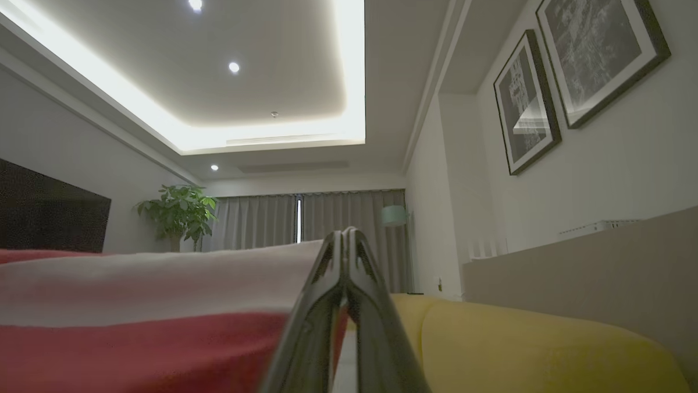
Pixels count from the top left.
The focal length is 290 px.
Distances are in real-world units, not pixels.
1. Report the point-to-point distance between the spot at (479, 162) and the spot at (356, 84). Round it. Say it as you would aloud.
Four feet
2. In this photo, does the spot at (450, 178) lie less than 20 feet from the point the shot was taken from? Yes or no?
Yes
3. Which is further off, the spot at (356, 84) or the spot at (622, 113)?
The spot at (356, 84)
4. Of the spot at (544, 278) and the spot at (457, 141), which one is farther from the camera?
The spot at (457, 141)
